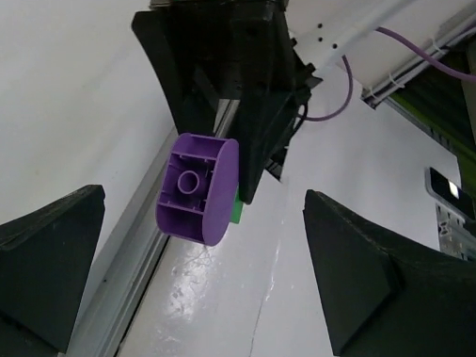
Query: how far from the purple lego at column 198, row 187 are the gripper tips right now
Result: 2 inches
